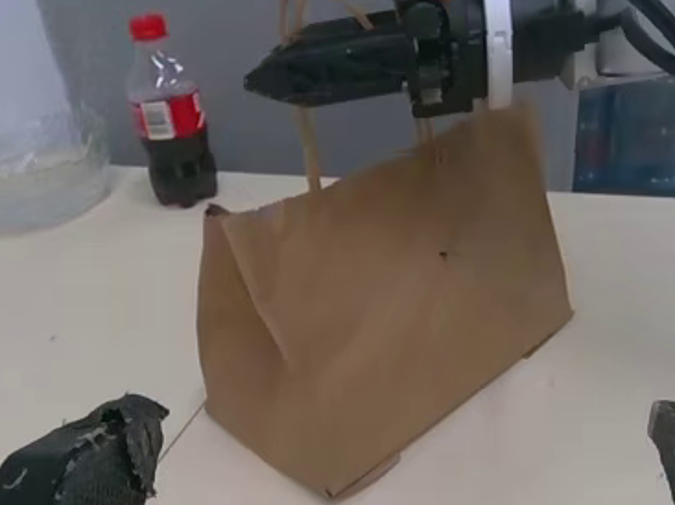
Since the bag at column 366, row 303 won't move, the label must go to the right in the image to meet it.
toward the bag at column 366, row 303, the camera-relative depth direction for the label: closer
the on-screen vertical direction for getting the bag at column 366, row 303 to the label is up
